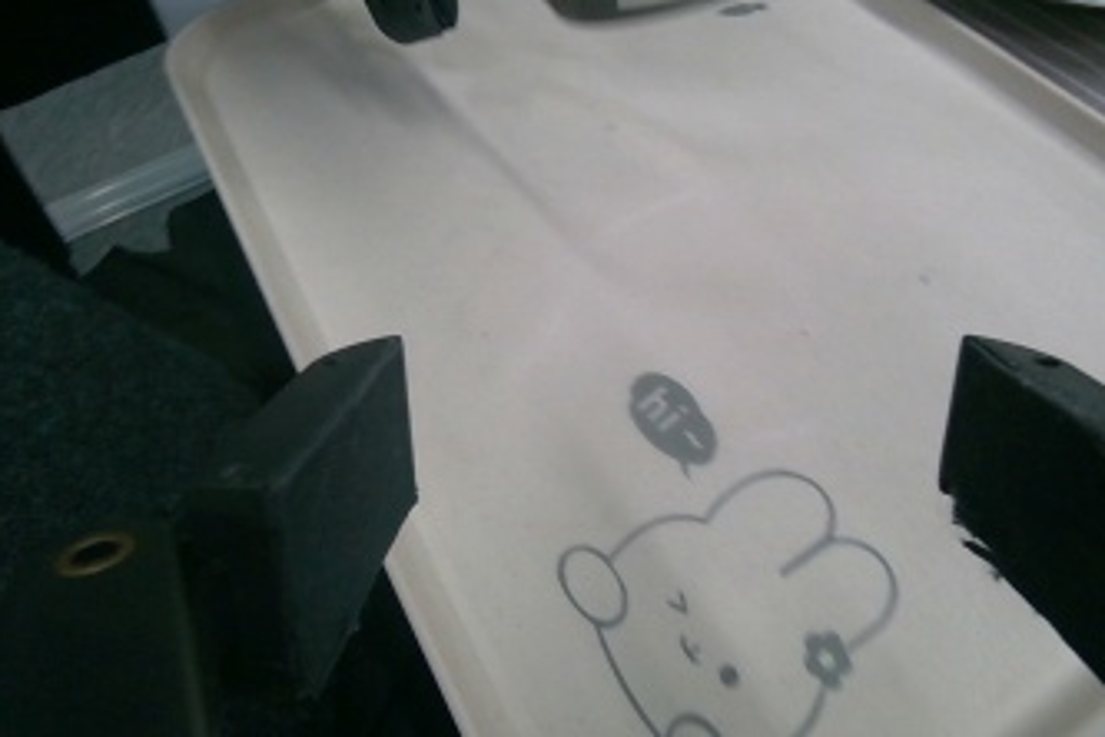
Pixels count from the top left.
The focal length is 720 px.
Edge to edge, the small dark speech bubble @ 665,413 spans 1.7 cm.
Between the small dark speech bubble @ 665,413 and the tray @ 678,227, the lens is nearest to the small dark speech bubble.
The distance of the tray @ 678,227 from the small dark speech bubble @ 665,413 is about 6.9 cm.
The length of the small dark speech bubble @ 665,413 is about 3.0 cm.
